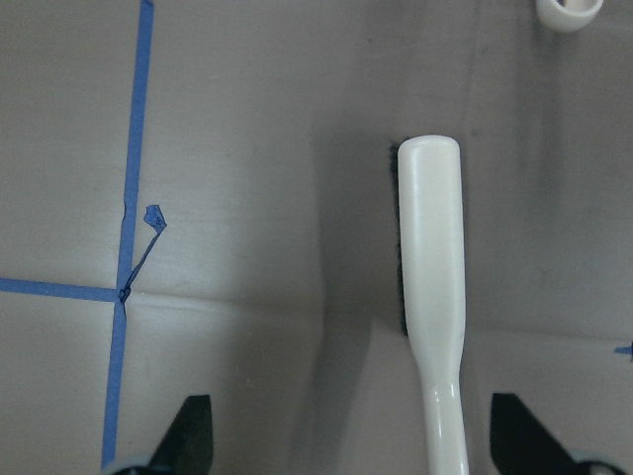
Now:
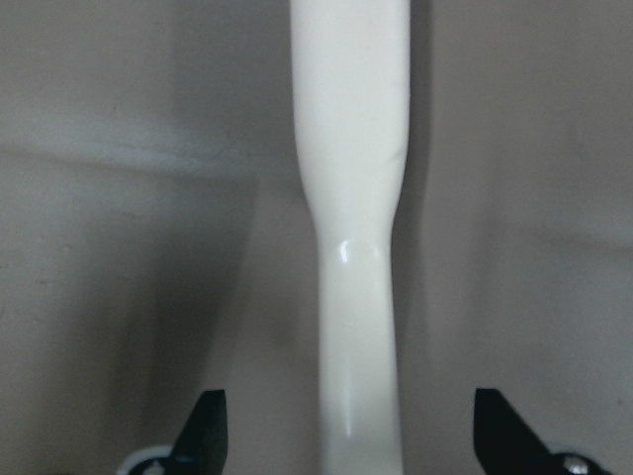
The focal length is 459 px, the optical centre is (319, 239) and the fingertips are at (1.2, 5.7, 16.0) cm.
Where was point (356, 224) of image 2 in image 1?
[442, 375]
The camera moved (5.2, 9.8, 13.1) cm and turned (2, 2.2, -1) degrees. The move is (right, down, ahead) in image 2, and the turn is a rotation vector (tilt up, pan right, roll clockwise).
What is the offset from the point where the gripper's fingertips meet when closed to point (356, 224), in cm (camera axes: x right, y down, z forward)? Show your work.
Same point in image 1: (442, 375)
Lens distortion: small
Corrected for the turn = (442, 375) rotated by (-2, -2.2, 1) degrees = (422, 393)
Parallax in y = 393 - 224 = 169 px
Pixels from centre = 393 - 239 = 154 px
Depth = (focal length * move down - pixels from centre * move ahead) / parallax = (459 * 9.8 - 154 * 13.1) / 169 = (4498.2 - 2017.4) / 169 = 2480.8 / 169 = 14.7 cm
Right of the camera = (x - centre x) * depth / focal length = (356 - 319) * 14.7 / 459 = 1.2 cm
Down from the camera = (y - centre y) * depth / focal length = (224 - 239) * 14.7 / 459 = -0.5 cm
Offset = (right, down, depth) - fingertips = (1.2, -0.5, 14.7) - (1.2, 5.7, 16.0) = (0.0, -6.2, -1.3) cm
Is that point where the fingertips would close? no
